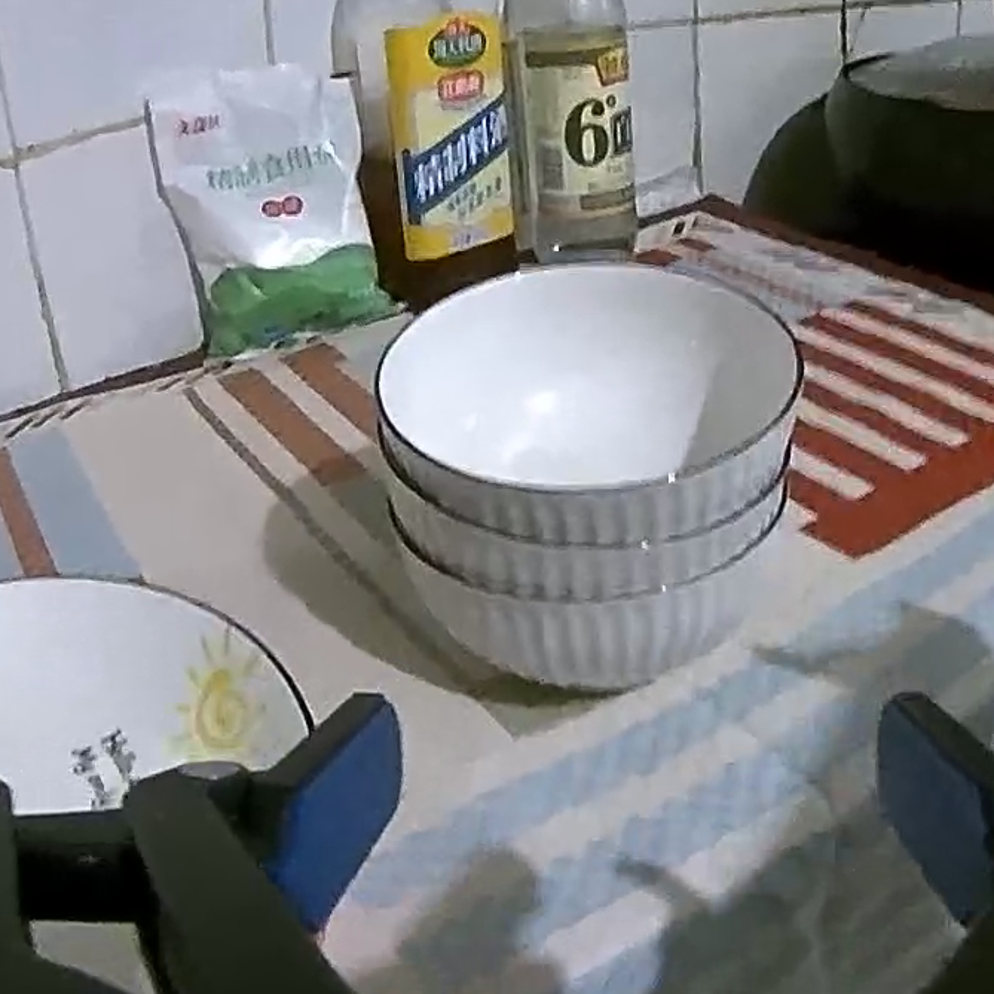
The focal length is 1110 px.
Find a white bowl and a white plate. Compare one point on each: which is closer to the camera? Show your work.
White bowl: at (578, 400), depth ≈ 36.5 cm
White plate: at (58, 688), depth ≈ 29.0 cm
Comparison: 29.0 < 36.5
Closer: white plate
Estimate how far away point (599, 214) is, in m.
0.65
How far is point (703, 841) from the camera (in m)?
0.28
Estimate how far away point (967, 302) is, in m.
0.60
